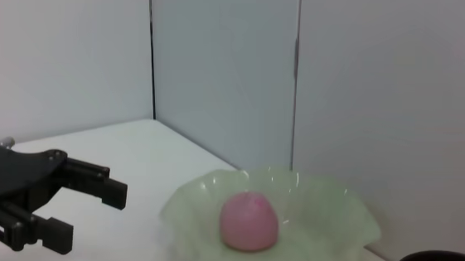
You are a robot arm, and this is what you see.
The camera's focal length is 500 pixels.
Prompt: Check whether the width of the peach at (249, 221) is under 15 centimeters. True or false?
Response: True.

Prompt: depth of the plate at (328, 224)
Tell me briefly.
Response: Around 54.8 centimeters.

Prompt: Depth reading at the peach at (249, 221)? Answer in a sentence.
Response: The depth is 52.9 centimeters.

